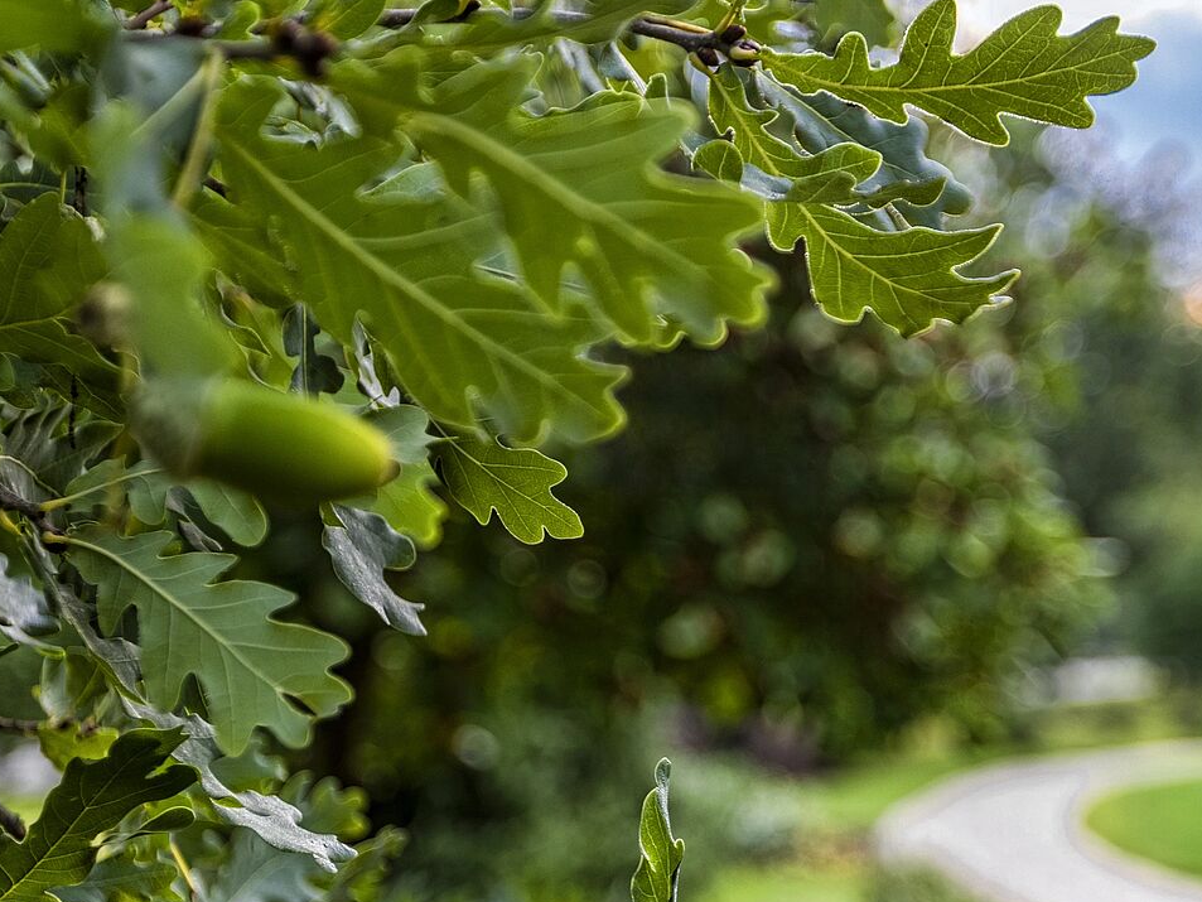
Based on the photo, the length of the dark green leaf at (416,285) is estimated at 7.6 cm.
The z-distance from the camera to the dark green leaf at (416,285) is 28.1 cm.
